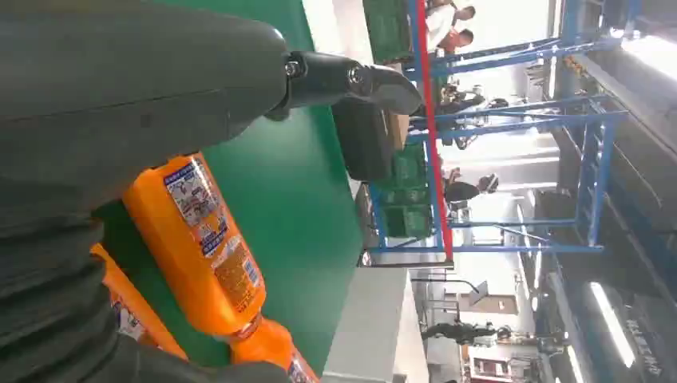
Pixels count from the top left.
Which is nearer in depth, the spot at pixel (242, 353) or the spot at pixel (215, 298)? the spot at pixel (215, 298)
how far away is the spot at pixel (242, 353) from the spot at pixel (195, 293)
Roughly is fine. 130 millimetres
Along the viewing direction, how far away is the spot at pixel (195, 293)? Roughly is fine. 286 millimetres
